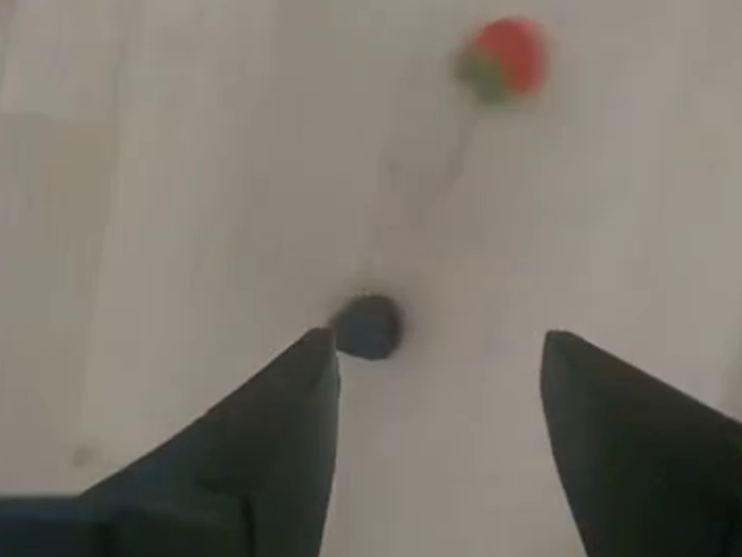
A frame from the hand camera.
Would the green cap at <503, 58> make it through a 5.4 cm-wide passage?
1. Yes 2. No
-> 1
